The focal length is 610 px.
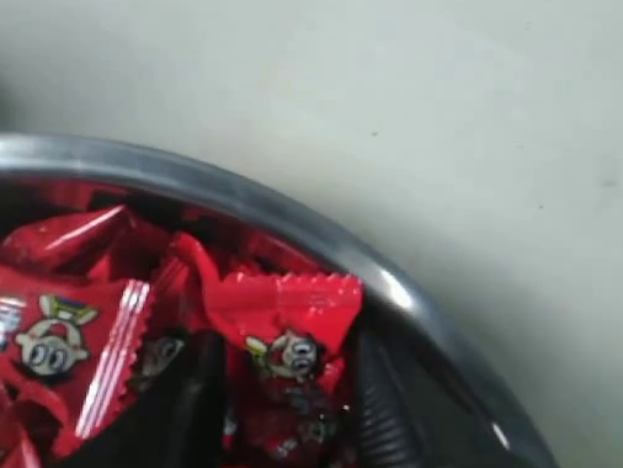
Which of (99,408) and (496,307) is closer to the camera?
(99,408)

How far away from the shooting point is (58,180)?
123mm

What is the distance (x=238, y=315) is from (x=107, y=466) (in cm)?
6.0

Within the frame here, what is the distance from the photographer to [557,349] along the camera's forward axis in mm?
162

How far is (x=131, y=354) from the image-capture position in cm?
12.2

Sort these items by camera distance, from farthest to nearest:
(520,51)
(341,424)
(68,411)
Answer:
1. (520,51)
2. (341,424)
3. (68,411)

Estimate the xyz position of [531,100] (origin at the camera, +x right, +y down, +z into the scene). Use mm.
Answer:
(57, -35, 160)

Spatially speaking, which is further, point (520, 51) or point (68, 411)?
point (520, 51)

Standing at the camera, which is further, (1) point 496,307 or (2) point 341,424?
(1) point 496,307

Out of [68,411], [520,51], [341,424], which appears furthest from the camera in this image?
[520,51]

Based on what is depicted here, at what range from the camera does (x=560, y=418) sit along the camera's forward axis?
0.16 meters

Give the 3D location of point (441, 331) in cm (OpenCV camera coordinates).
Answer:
(2.6, 2.0, 12.5)

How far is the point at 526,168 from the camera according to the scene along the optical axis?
0.526 ft

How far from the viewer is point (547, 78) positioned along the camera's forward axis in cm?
16.0

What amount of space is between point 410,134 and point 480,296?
0.151ft

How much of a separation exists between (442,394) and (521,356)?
3.10 inches

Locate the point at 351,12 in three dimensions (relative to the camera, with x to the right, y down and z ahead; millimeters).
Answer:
(10, -58, 157)

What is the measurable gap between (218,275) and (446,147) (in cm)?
6.8

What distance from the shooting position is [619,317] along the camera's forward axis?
16.2cm

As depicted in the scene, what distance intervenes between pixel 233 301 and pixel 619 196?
10.4 cm

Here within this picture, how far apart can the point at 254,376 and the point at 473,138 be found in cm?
8.3

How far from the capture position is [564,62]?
16.0 cm

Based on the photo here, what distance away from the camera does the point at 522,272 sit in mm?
161
